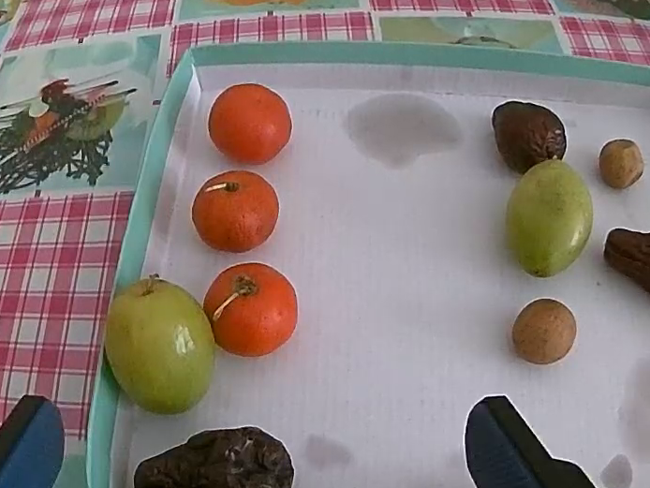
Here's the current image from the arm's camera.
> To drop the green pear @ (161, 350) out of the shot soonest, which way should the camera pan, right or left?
Right.
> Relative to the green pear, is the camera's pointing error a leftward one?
No.
